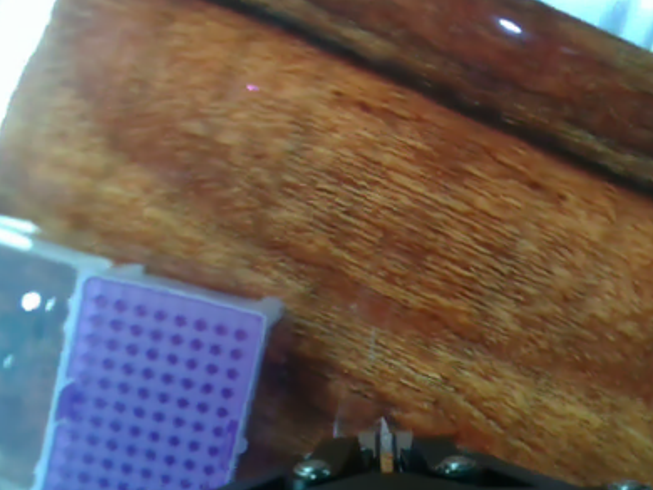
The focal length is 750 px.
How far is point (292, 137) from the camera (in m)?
0.368
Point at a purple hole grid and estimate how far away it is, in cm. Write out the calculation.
Position in the image: (164, 348)
Endpoints: (58, 400), (239, 443)
Apparent span = sqrt((239 - 58)**2 + (443 - 400)**2) = 186 px
Real span ~ 8.2 cm
Depth = focal length * real span / apparent span = 750 * 8.2 / 186 = 33.1 cm
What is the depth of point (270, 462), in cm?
38.1
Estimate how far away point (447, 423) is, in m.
0.375
